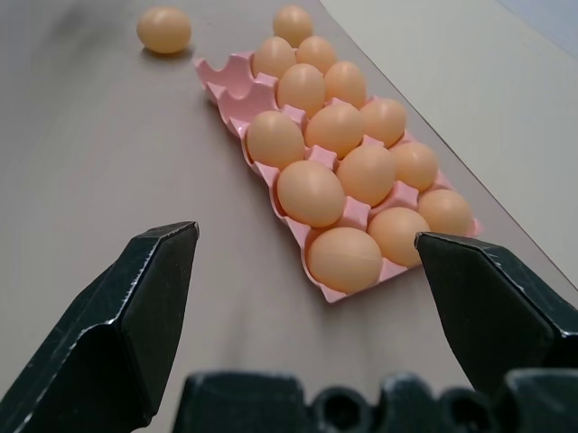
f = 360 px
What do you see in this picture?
A pink egg tray mostly filled with pale orange eggs sits on a grey table, with one more egg lying apart from it and dark gripper fingers in the foreground.
In three-dimensional space, how far apart are pixel (324, 189) and the carton near (226, 76)? Roughly is fine.
16 centimeters.
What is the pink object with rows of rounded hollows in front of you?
It is an egg tray.
Seen from the camera, which is farther off, pixel (430, 278) or pixel (440, 225)?
Pixel (440, 225).
Work out how much farther the carton near (226, 76) lies from the camera than pixel (324, 189) does. Roughly is fine.
10 centimeters.
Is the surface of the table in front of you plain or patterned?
Plain, with no pattern.
Is the distance from the camera to pixel (539, 304) greater than the distance to pixel (417, 192)?
No.
